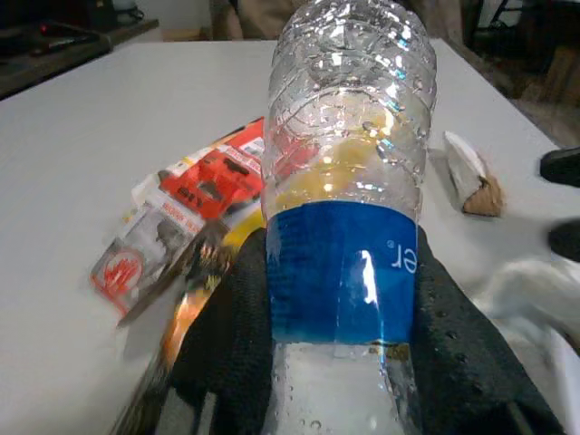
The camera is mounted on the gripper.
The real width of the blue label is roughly 2.8 centimeters.
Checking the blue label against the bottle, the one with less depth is the blue label.
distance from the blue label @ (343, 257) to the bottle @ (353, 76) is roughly 4.8 centimeters
